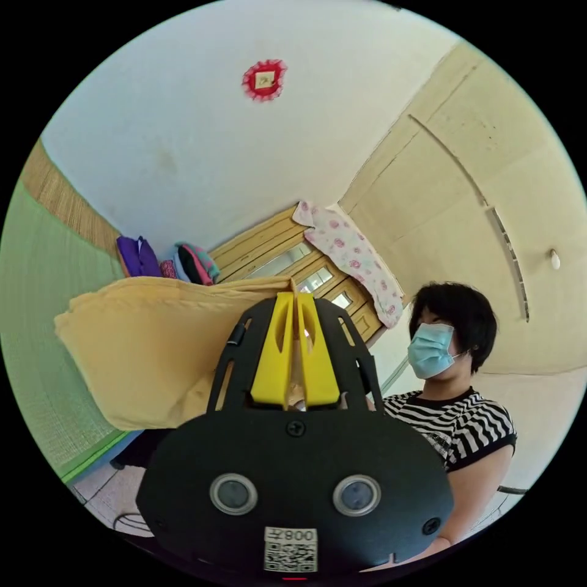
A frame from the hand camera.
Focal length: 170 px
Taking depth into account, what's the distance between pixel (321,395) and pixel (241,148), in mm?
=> 1303 millimeters
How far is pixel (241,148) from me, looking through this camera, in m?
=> 0.822 meters
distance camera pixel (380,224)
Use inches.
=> 85.4 inches
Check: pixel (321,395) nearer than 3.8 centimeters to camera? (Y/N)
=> N
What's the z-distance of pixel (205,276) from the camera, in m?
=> 1.264 meters
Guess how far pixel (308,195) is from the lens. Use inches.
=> 73.1 inches
